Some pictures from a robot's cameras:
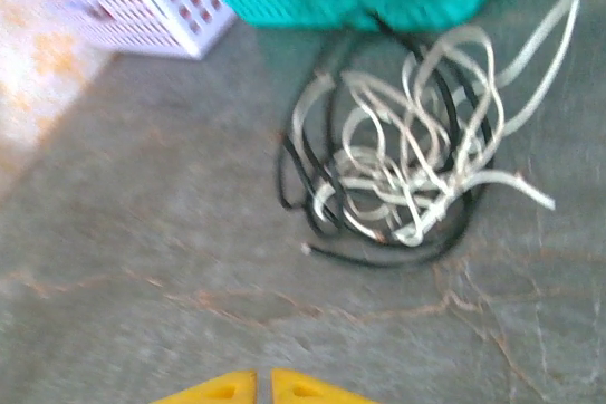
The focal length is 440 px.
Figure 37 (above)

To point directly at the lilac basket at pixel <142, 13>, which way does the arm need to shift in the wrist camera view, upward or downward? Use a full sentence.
To face the lilac basket at pixel <142, 13> head-on, the arm should shift in its camera frame up.
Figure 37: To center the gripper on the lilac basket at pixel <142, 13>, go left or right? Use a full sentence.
The lateral correction needed for the lilac basket at pixel <142, 13> is to the left.
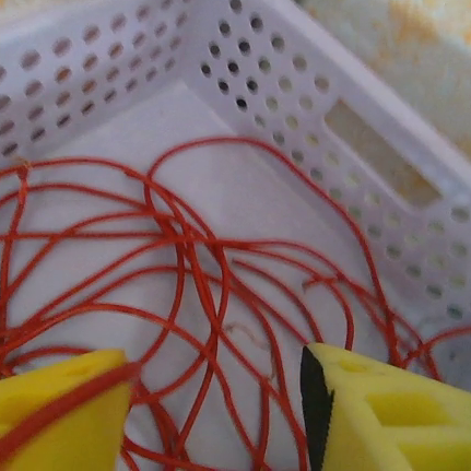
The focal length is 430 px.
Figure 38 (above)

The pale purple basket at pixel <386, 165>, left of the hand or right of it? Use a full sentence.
With respect to the fingers, the pale purple basket at pixel <386, 165> is located on the right.
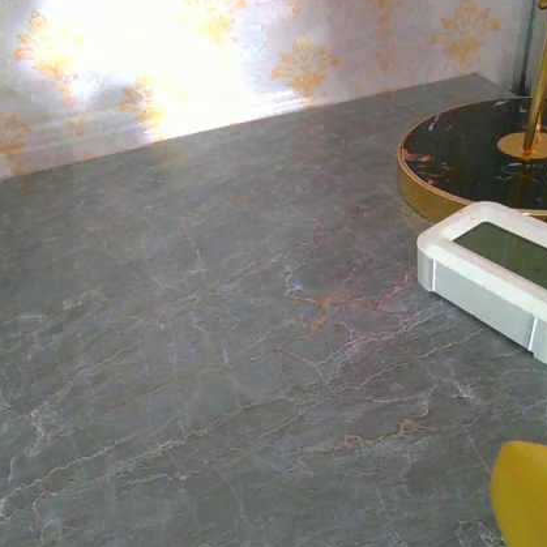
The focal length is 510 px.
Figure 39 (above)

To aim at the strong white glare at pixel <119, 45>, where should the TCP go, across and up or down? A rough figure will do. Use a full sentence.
The lateral and vertical move bringing the gripper in line with the strong white glare at pixel <119, 45> is 99 mm to the left and 59 mm up.
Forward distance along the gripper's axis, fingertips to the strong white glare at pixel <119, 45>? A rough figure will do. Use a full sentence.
Only counting the approach direction, the strong white glare at pixel <119, 45> is forward of the fingertip plane by 409 mm.
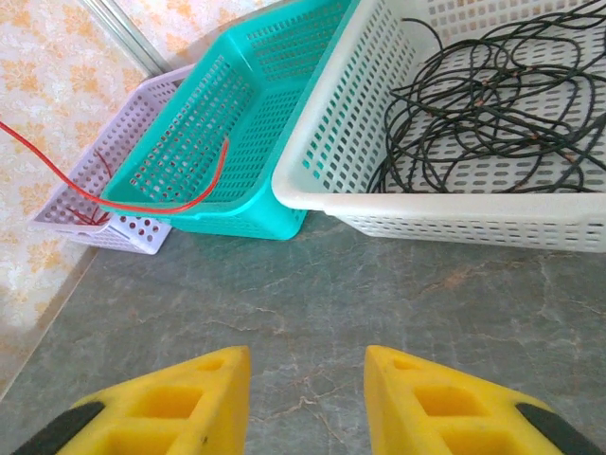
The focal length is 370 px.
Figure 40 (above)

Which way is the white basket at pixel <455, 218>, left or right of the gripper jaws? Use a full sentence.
Relative to the gripper, the white basket at pixel <455, 218> is on the right.
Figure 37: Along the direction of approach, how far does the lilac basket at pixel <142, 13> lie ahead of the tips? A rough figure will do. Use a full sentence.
Projected onto the approach axis, the distance from the fingertips to the lilac basket at pixel <142, 13> comes to 337 mm.
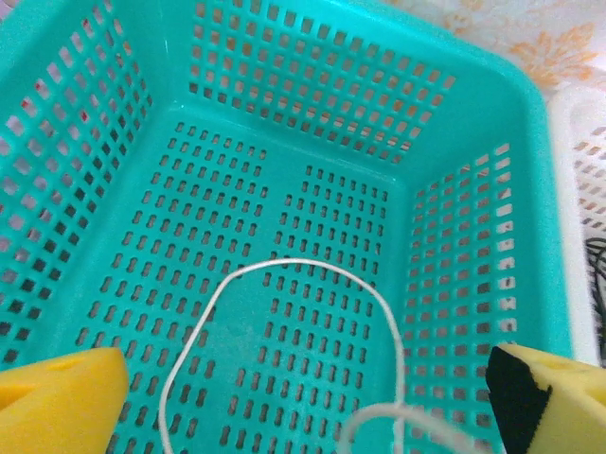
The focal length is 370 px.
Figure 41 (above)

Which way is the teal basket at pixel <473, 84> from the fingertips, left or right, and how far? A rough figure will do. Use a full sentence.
To line the gripper up with the teal basket at pixel <473, 84>, it needs to move 103 mm to the right.
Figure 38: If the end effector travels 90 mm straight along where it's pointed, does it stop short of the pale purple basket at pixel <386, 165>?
yes
